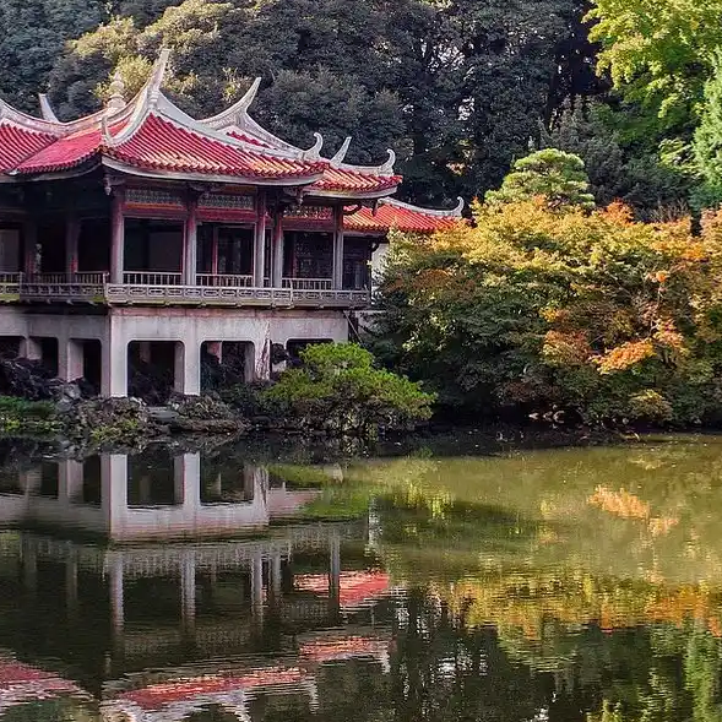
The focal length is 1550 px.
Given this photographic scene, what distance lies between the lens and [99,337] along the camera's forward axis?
26177mm

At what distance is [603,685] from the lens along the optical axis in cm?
999

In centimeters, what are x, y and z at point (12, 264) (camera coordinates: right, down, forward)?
(-682, -190, 3037)

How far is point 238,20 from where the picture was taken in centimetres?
3957

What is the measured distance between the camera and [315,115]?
3919 cm

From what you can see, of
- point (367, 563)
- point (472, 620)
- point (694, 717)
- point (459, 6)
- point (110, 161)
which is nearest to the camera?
point (694, 717)

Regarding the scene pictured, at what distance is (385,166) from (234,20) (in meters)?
10.6

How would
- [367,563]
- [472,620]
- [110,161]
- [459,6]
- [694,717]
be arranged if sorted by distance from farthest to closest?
1. [459,6]
2. [110,161]
3. [367,563]
4. [472,620]
5. [694,717]

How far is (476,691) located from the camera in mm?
9820

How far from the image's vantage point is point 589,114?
40.2 metres

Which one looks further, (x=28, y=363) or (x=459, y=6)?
(x=459, y=6)

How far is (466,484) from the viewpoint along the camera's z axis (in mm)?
19232

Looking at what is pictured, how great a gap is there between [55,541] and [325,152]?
2547 centimetres

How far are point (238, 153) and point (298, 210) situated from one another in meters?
2.36

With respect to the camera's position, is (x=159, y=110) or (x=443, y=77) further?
(x=443, y=77)

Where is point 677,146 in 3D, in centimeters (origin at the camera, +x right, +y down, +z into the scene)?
(772, -524, 3762)

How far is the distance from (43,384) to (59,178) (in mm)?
3529

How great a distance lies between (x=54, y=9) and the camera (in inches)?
1783

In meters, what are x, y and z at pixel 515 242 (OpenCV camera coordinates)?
(2.80, -2.16, 28.03)

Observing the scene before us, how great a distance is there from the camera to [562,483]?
19467mm

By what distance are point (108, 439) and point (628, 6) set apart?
20487mm

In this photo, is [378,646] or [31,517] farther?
[31,517]

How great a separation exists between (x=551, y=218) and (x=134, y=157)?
781 cm
